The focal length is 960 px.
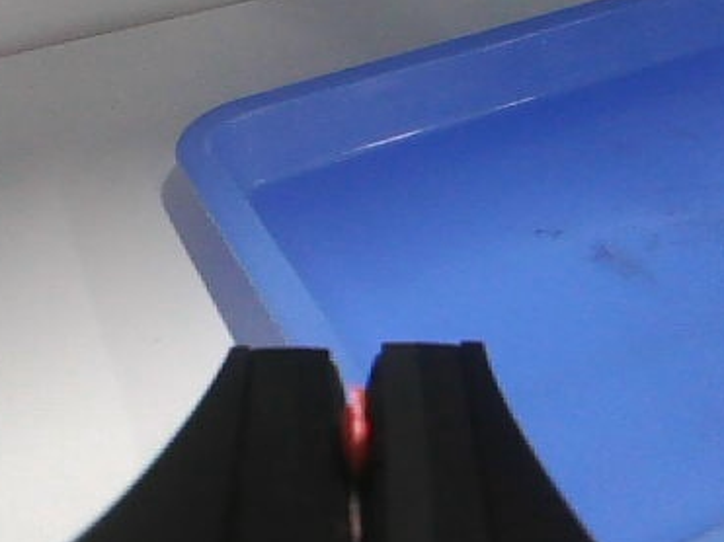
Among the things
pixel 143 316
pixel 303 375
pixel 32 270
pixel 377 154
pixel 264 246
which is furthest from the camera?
pixel 377 154

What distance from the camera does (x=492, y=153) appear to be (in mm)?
394

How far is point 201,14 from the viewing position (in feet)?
1.800

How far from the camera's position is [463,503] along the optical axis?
0.288 ft

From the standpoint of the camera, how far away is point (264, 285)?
29.1cm

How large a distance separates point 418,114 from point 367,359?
144mm

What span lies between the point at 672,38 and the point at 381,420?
395 millimetres

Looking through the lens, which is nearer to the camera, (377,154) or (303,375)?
(303,375)

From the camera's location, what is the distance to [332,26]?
1.711 feet

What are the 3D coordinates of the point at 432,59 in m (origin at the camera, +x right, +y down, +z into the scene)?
(0.030, -0.091, 0.406)

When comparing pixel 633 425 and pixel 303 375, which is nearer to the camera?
pixel 303 375

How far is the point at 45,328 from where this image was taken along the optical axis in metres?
0.335

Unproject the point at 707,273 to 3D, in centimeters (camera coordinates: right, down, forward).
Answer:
(11.5, 0.1, 32.3)

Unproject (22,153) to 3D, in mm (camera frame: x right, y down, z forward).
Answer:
(-155, -54, 435)

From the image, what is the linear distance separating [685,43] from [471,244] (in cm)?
18.3

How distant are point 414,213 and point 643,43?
160 millimetres

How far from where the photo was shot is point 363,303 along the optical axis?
0.325m

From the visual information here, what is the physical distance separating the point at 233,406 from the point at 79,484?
0.196m

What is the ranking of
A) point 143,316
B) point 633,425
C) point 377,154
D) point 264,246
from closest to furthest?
point 633,425 → point 264,246 → point 143,316 → point 377,154

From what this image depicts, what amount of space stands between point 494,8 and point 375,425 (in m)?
0.457

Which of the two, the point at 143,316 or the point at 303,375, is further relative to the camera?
the point at 143,316

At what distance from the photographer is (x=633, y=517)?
0.253m

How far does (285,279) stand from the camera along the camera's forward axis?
0.293 metres
